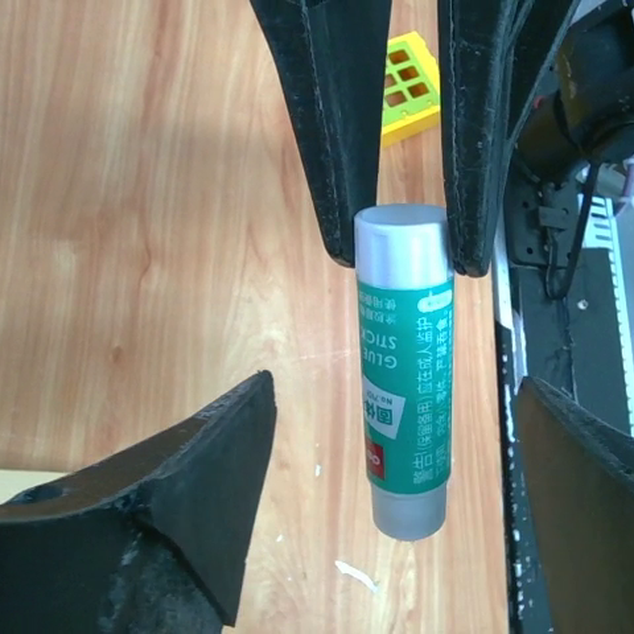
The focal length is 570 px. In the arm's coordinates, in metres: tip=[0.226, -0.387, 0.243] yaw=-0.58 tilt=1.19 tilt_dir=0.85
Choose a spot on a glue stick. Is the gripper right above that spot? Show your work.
Glue stick: at (404, 271)
Where the gripper would land: (395, 389)
Error right in the image ≈ -0.016 m
Error up in the image ≈ 0.013 m
Image right, in the arm's axes = (cos(yaw), sin(yaw)) = (cos(-0.58), sin(-0.58)) = (0.836, -0.548)
Image up, in the arm's axes = (-sin(yaw), cos(yaw)) = (0.548, 0.836)
Move = error right × image right + error up × image up = -0.016 × (0.836, -0.548) + 0.013 × (0.548, 0.836) = (-0.006, 0.020) m
Goal = tip + move = (0.226, -0.387) + (-0.006, 0.020) = (0.220, -0.367) m
Distance to move = √((-0.006)² + 0.020²) = 0.021 m
Lined up (within 0.02 m)? 0.021 ≥ 0.02, so no
